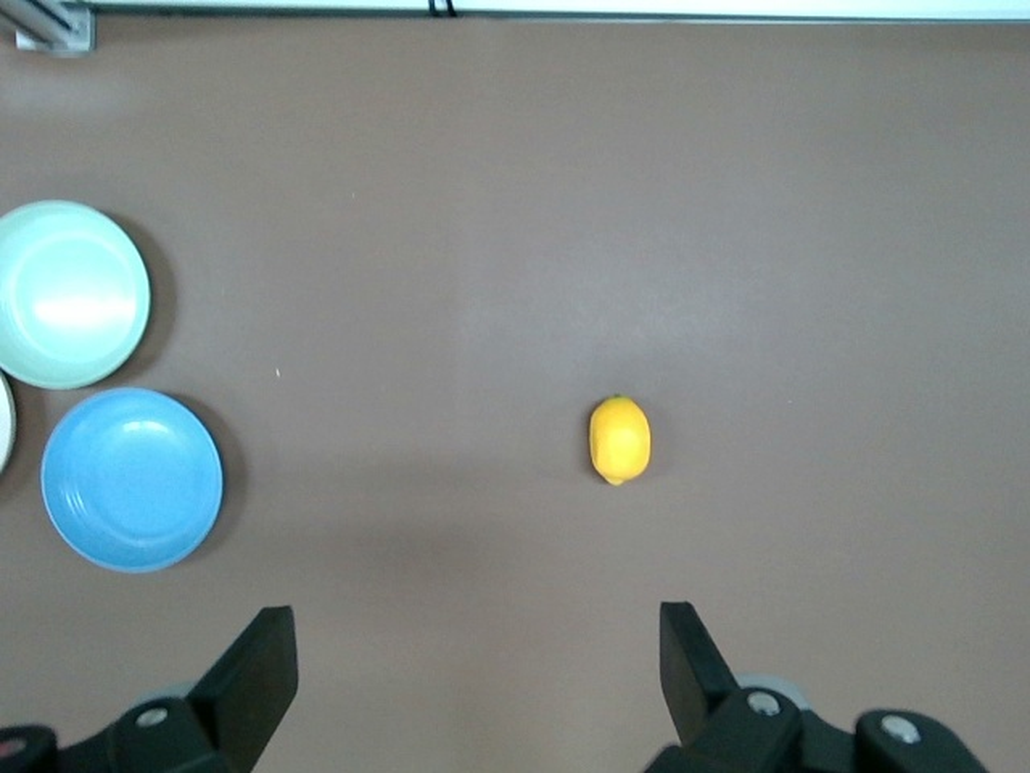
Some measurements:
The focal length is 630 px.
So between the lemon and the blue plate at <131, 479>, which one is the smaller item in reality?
the lemon
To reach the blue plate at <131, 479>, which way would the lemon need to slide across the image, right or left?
left
